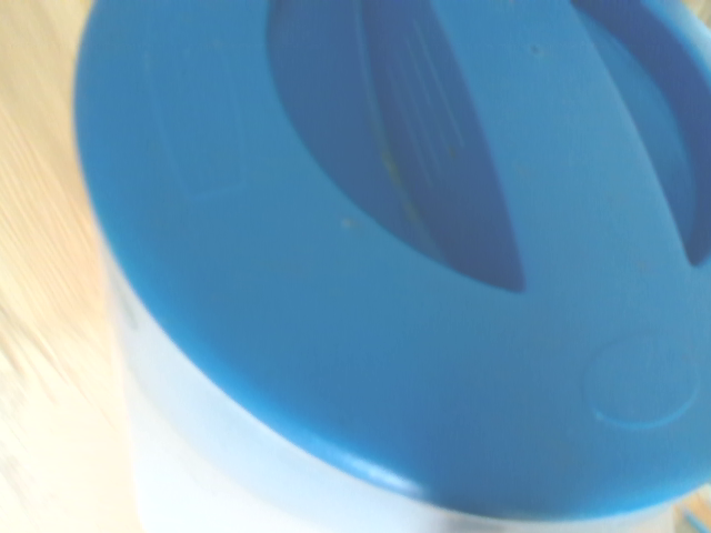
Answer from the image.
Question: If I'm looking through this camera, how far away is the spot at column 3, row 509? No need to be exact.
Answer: Roughly 37 cm

